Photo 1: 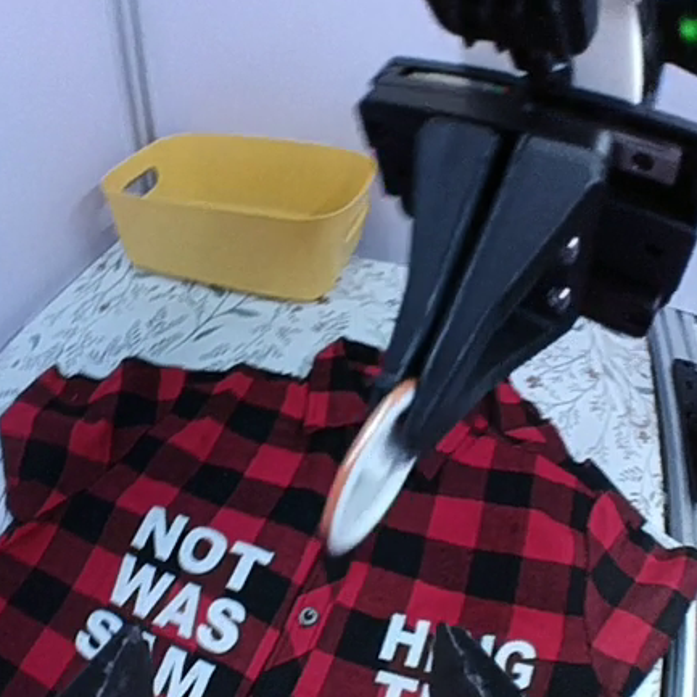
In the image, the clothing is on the left.
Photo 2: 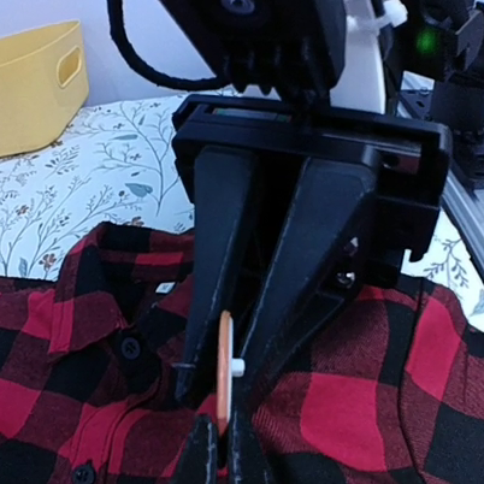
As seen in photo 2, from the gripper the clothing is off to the left.
